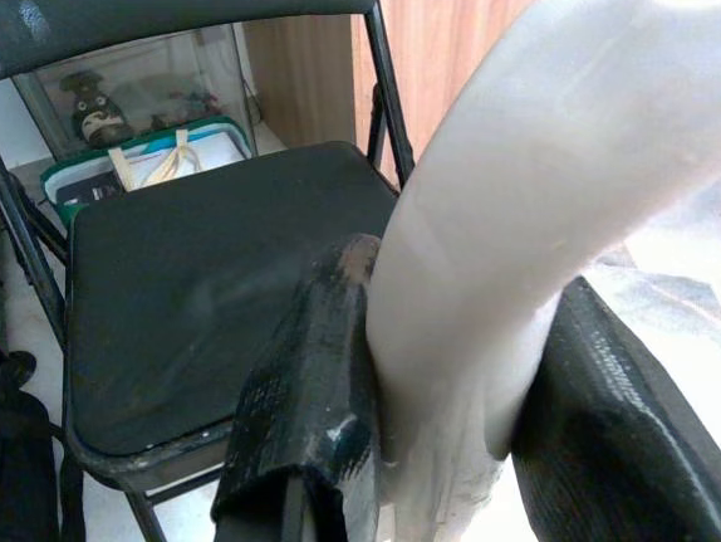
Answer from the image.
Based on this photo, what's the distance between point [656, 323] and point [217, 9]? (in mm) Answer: 903
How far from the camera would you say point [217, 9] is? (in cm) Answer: 49.6
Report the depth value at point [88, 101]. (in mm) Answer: 1099
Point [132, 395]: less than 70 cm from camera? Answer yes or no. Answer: yes
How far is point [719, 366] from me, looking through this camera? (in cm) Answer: 89.8
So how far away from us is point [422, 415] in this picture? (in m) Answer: 0.065
